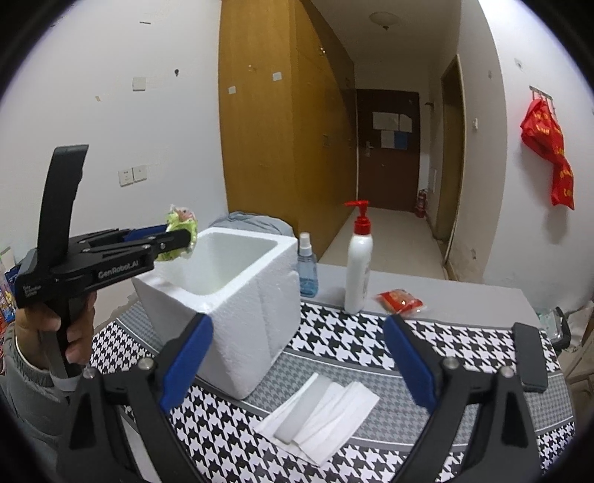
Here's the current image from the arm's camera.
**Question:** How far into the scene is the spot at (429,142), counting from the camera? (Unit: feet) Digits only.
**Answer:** 9.4

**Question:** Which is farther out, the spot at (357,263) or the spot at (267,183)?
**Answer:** spot at (267,183)

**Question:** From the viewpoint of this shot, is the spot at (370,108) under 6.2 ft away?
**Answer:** No.

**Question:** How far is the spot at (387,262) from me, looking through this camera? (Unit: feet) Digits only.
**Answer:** 6.8

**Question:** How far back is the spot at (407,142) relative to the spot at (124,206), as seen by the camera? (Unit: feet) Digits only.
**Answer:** 7.0

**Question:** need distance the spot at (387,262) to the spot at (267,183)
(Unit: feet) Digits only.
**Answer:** 4.4

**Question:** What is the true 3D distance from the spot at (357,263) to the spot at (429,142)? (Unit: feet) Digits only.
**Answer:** 12.0

